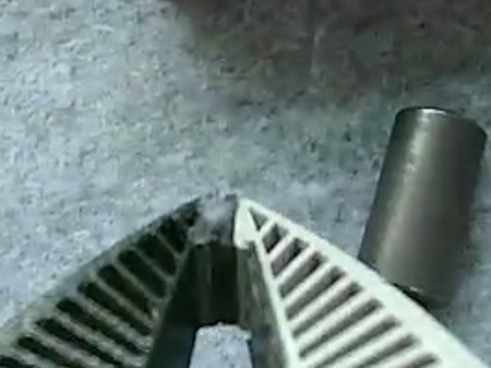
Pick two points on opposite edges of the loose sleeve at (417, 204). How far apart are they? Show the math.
Physical size ~ 1.7 cm
Endpoints: (376, 193), (470, 220)
Size in pixels = sqrt((470 - 376)**2 + (220 - 193)**2) = 98 px
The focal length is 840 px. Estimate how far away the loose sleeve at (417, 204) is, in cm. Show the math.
Depth = focal length * physical size / size in pixels = 840 * 1.7 / 98 = 14.6 cm
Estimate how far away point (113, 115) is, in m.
0.170
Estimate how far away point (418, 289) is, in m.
0.143
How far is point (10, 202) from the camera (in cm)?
16.6
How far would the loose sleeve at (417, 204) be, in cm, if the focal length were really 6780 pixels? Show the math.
Depth = focal length * physical size / size in pixels = 6780 * 1.7 / 98 = 117.6 cm
